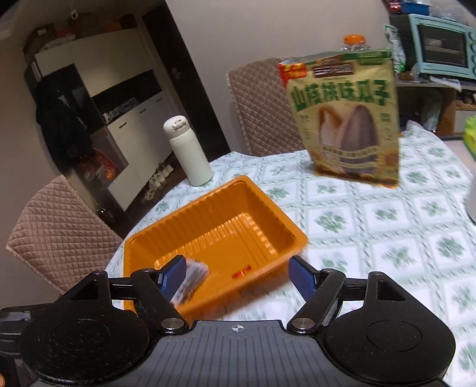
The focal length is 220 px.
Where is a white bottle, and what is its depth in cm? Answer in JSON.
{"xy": [187, 149], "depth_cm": 51.8}
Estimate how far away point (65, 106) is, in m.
1.519
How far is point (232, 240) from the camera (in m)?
0.394
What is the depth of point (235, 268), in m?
0.345
